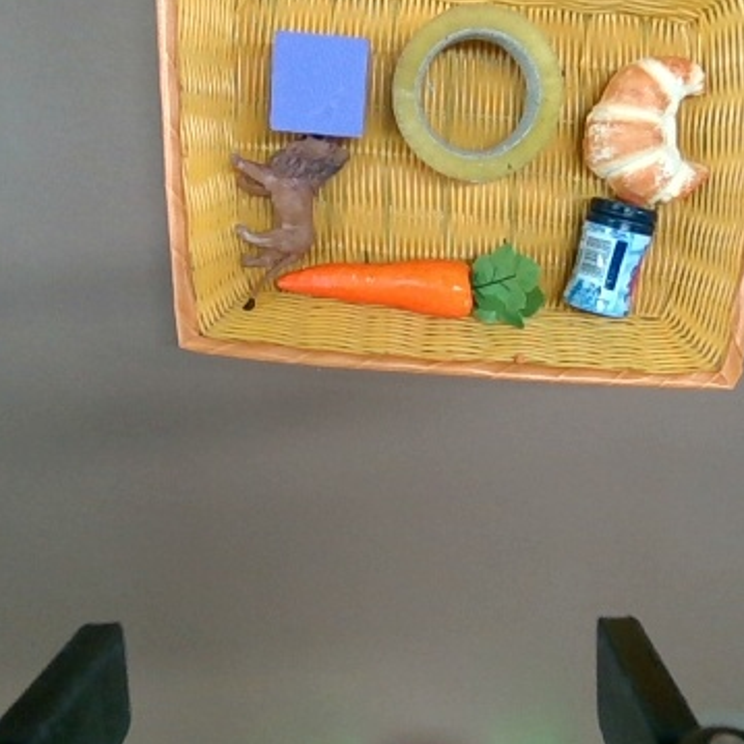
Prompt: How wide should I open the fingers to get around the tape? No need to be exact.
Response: 0.11 meters

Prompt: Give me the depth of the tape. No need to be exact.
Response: 0.52 meters

